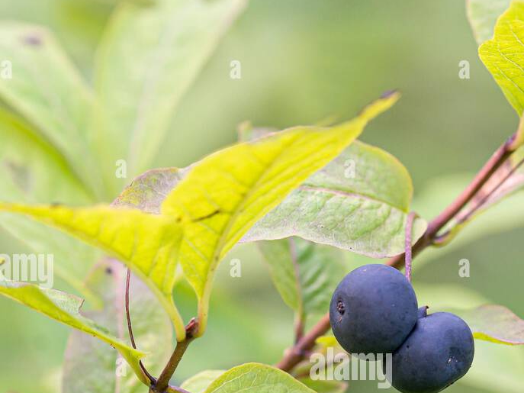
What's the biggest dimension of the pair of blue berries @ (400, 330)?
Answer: 1.8 centimeters
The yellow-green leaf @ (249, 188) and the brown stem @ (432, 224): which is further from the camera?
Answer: The brown stem
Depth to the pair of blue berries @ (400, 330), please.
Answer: 17.1 centimeters
